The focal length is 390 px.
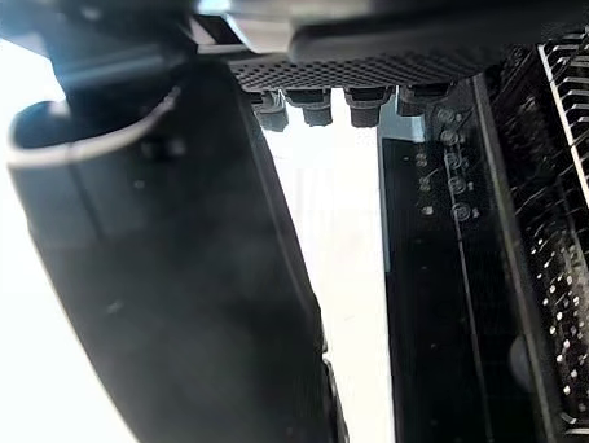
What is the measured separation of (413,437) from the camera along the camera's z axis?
0.798ft

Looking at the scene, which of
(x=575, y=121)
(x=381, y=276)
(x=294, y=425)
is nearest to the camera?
(x=294, y=425)

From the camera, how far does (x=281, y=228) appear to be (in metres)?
0.06

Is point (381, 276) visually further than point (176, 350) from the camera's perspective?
Yes

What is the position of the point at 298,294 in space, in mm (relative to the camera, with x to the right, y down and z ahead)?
(1, 12, 66)

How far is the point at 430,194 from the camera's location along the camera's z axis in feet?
1.03

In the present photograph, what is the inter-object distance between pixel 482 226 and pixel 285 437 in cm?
28.8

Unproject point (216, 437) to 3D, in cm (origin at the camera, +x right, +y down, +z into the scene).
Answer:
(-1.2, 3.3, 6.5)

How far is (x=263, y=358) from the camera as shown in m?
0.06

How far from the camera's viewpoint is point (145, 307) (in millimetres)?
58

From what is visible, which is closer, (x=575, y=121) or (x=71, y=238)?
(x=71, y=238)

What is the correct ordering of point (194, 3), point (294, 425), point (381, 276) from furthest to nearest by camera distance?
1. point (381, 276)
2. point (294, 425)
3. point (194, 3)

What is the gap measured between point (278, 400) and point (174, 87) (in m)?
0.05

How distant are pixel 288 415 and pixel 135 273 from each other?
1.34 inches

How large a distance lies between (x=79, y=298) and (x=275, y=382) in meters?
0.03

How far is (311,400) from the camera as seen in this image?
70 millimetres

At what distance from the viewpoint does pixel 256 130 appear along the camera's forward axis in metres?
0.06

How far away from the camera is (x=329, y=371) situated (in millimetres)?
77

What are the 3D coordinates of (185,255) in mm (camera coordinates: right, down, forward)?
(-15, 5, 57)

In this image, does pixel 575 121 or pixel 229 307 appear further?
pixel 575 121

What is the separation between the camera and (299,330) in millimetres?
67
